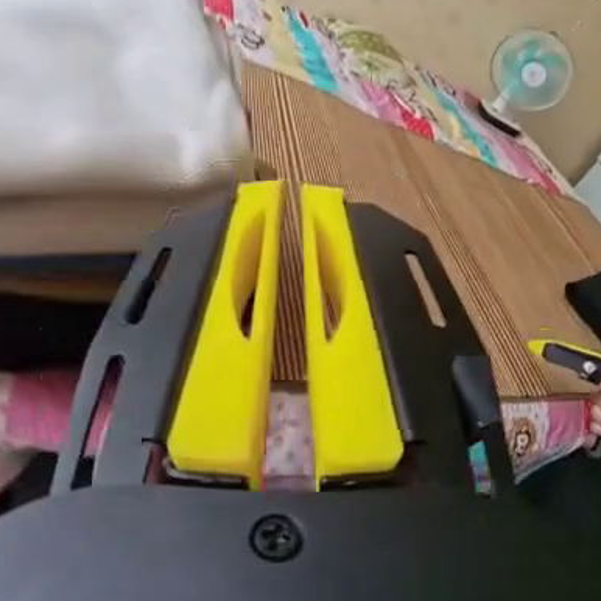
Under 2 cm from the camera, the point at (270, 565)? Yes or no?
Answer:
No
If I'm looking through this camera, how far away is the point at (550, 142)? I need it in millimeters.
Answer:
2096 mm
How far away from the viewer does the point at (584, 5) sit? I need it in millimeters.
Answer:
1502 mm
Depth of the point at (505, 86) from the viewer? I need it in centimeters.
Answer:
158.6 cm
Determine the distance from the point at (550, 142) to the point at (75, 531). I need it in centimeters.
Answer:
263.9 cm
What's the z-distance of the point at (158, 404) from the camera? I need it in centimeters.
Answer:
7.2 cm
